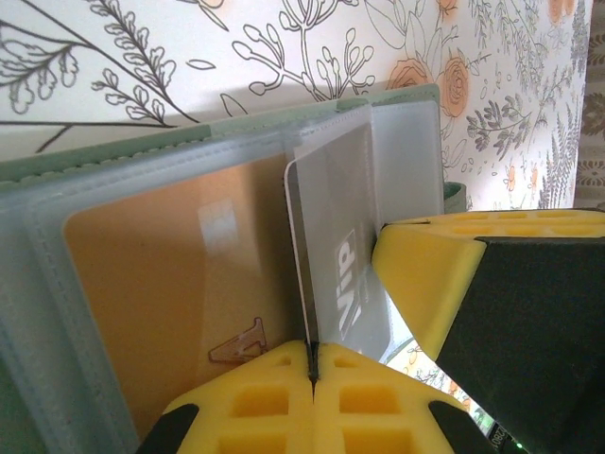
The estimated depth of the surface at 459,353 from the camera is 9 cm.
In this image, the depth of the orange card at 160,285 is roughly 7 cm.
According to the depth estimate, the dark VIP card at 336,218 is 10 cm from the camera.
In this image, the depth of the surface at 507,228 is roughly 10 cm.
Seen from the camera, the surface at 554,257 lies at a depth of 8 cm.
